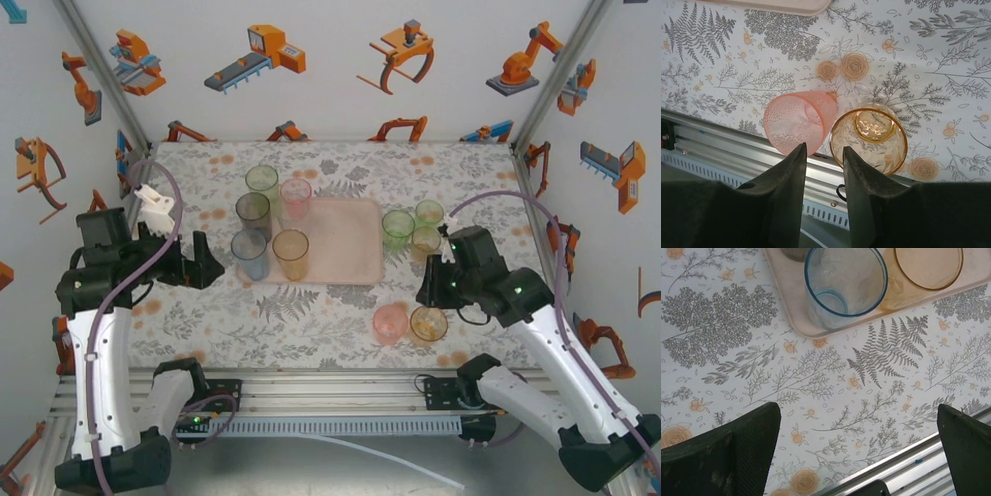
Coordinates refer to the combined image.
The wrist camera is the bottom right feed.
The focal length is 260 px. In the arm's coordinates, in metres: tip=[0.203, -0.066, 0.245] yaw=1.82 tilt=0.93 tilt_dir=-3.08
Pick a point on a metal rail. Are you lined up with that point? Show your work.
Metal rail: at (933, 463)
Going straight down, the gripper lands at: (820, 394)
Error right in the image ≈ 0.191 m
Error up in the image ≈ -0.118 m
Image right, in the arm's axes = (cos(yaw), sin(yaw)) = (cos(1.82), sin(1.82)) = (-0.247, 0.969)
Image up, in the arm's axes = (-sin(yaw), cos(yaw)) = (-0.969, -0.247)
Move = error right × image right + error up × image up = 0.191 × (-0.247, 0.969) + (-0.118) × (-0.969, -0.247) = (0.067, 0.214) m
Target = tip + move = (0.203, -0.066) + (0.067, 0.214) = (0.270, 0.148) m
Distance to move = √(0.067² + 0.214²) = 0.224 m
Lined up (within 0.02 m)? 0.224 ≥ 0.02, so no
